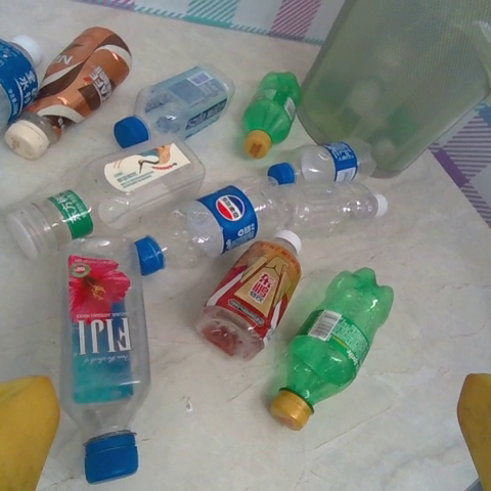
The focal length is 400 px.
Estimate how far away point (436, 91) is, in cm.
47.0
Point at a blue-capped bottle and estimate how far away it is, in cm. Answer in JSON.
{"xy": [101, 348], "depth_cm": 25.1}
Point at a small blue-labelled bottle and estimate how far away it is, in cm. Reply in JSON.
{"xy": [326, 164], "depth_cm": 47.4}
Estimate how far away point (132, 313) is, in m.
0.274
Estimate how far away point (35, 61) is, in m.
0.386
